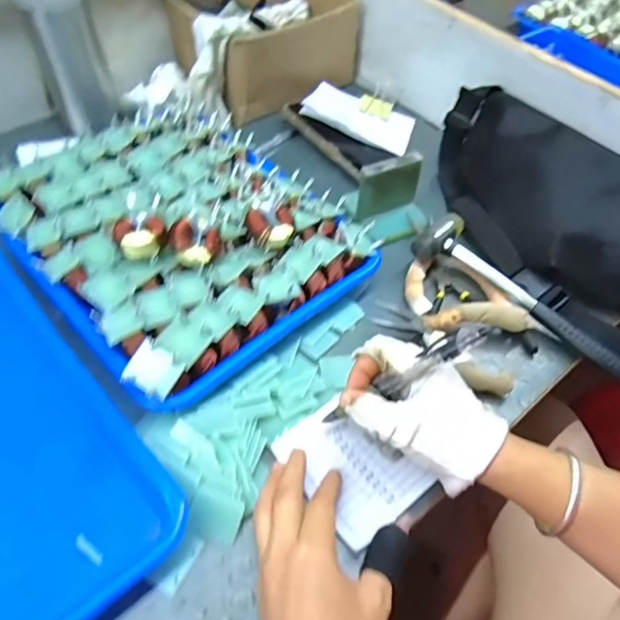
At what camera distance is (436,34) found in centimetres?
57.8

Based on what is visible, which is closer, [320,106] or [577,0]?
[320,106]

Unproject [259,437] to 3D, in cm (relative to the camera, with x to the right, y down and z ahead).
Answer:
(-3.6, 9.3, 36.4)

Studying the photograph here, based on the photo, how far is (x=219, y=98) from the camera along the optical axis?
23.76 inches

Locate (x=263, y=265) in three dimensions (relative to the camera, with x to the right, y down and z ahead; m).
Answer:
(-0.038, -0.036, 0.422)

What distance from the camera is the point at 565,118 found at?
19.63 inches

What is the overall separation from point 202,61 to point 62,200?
225mm

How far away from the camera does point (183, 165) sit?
19.93 inches

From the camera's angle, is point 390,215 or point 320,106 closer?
point 390,215

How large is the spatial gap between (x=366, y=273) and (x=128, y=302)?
0.20 metres

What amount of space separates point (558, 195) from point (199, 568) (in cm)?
43.4

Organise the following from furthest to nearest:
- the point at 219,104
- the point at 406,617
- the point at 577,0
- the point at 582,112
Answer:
the point at 577,0 → the point at 406,617 → the point at 219,104 → the point at 582,112

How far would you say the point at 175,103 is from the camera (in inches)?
22.96

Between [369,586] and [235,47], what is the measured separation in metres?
0.53

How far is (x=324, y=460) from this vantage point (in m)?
0.36

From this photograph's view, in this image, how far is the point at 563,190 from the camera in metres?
0.46

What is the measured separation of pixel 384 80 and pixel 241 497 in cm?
57.0

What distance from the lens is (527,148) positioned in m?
0.49

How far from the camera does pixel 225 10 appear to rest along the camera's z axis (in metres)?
0.66

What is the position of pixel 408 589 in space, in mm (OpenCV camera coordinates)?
(149, 420, 733)

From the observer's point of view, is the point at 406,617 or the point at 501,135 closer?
the point at 501,135

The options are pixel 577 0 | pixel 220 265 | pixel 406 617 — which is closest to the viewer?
pixel 220 265

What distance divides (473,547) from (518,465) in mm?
547
